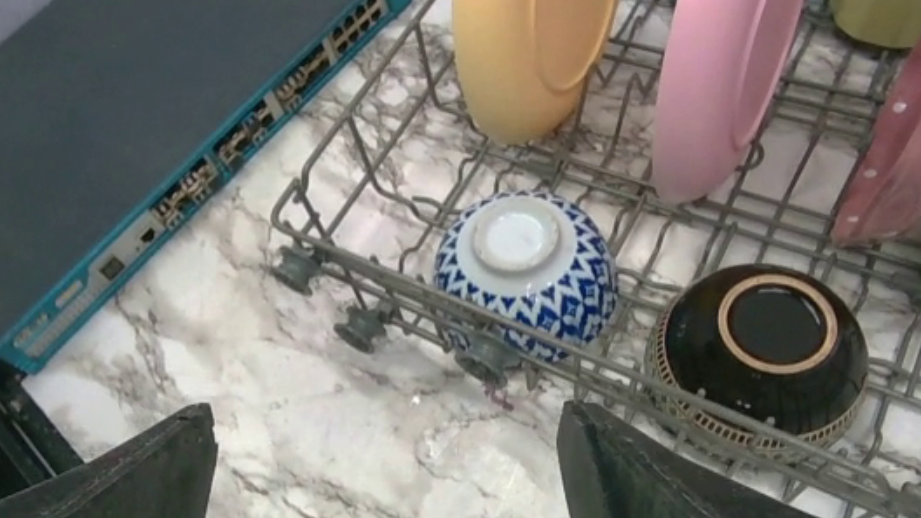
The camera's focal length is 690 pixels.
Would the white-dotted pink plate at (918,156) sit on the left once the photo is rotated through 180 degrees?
yes

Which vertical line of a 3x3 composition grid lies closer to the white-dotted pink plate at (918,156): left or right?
right

